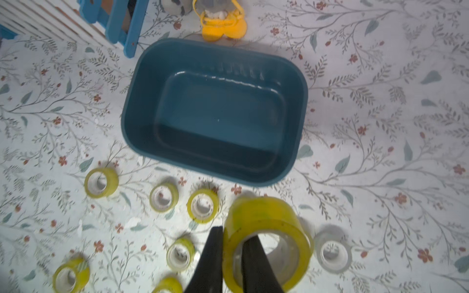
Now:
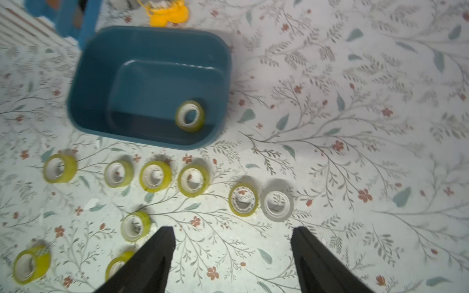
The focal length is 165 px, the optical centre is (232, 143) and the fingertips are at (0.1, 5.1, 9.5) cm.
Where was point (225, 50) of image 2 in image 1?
[301, 81]
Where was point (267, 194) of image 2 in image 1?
[324, 242]
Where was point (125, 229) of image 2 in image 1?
[170, 257]
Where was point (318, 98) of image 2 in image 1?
[384, 143]
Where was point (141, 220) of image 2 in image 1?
[187, 250]
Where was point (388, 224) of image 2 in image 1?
[446, 288]
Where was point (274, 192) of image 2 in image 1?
[332, 241]
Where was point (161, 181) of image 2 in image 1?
[210, 212]
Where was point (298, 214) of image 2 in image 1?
[351, 264]
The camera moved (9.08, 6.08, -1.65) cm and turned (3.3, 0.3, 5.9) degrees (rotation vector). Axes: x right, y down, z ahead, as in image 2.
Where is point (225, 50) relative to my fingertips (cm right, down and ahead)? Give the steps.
Same point in image 1: (301, 81)
Lens distortion: small
Without the rotation = (301, 81) rotated by (-3.3, -0.3, -5.9) degrees = (292, 85)
Shift in x = 292 - 225 = 67 px
Pixels from centre = 292 - 232 = 60 px
Depth = (focal length * move right - pixels from centre * move ahead) / shift = (165 * 9.08 - 60 * (-1.65)) / 67 = (1498.2 - (-99)) / 67 = 1597.2 / 67 = 23.8 cm
Right of the camera ≈ -1.0 cm
Down from the camera ≈ -12.6 cm
Offset = (right, down, depth) - fingertips = (-1.0, -12.6, 23.8) - (0.1, 5.1, 9.5) = (-1.1, -17.7, 14.3) cm
If I closed now, would that point be between the fingertips? no
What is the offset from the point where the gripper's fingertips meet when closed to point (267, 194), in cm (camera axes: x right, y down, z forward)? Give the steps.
Same point in image 1: (324, 242)
Lens distortion: small
Without the rotation = (324, 242) rotated by (-3.3, -0.3, -5.9) degrees = (337, 245)
Shift in x = 337 - 267 = 70 px
Pixels from centre = 337 - 232 = 105 px
Depth = (focal length * move right - pixels from centre * move ahead) / shift = (165 * 9.08 - 105 * (-1.65)) / 70 = (1498.2 - (-173.25)) / 70 = 1671.45 / 70 = 23.9 cm
Right of the camera ≈ 5.1 cm
Down from the camera ≈ 6.8 cm
Offset = (right, down, depth) - fingertips = (5.1, 6.8, 23.9) - (0.1, 5.1, 9.5) = (5.0, 1.7, 14.4) cm
If I closed now, would that point be between the fingertips? no
